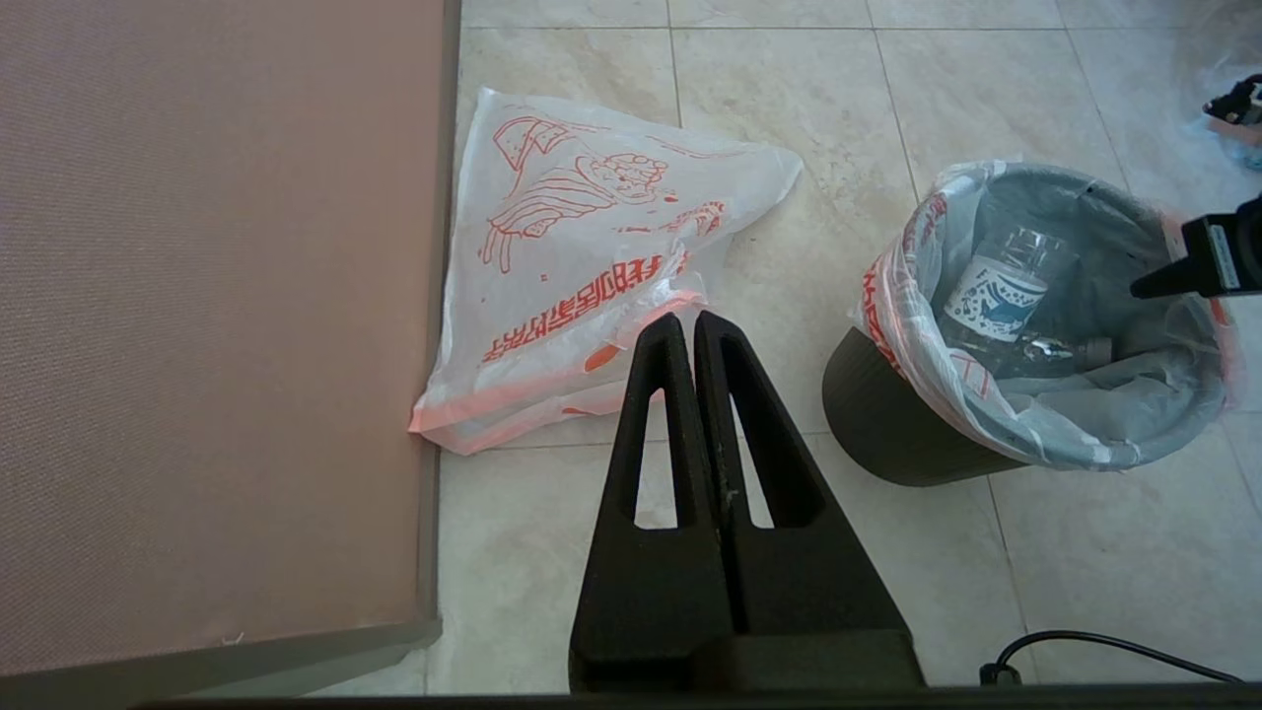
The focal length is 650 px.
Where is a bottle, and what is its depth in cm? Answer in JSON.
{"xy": [1018, 262], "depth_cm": 54.5}
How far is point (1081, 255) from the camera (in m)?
0.552
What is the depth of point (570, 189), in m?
0.630
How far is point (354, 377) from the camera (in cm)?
44.6
